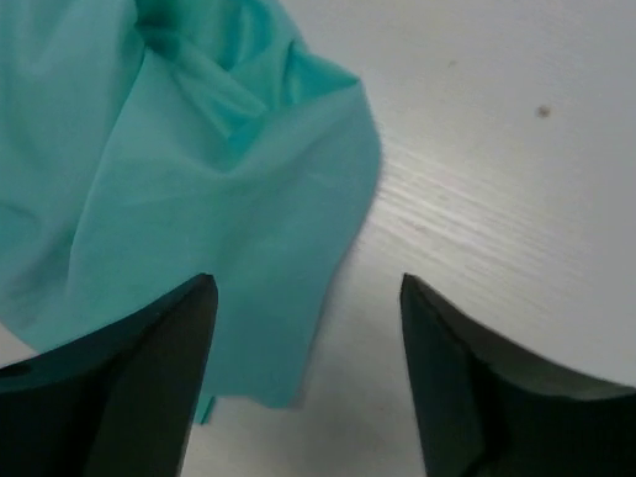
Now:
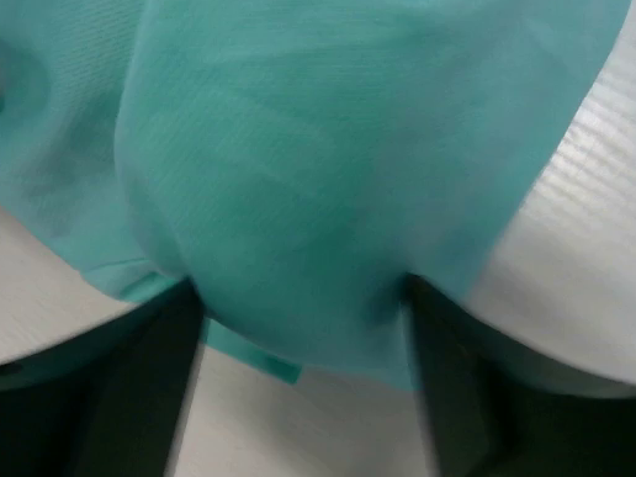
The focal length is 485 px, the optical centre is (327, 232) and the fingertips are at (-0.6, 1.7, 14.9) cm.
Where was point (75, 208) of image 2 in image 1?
[42, 304]
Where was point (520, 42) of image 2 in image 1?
[305, 185]
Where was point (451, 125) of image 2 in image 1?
[267, 229]
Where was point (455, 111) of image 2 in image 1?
[267, 222]
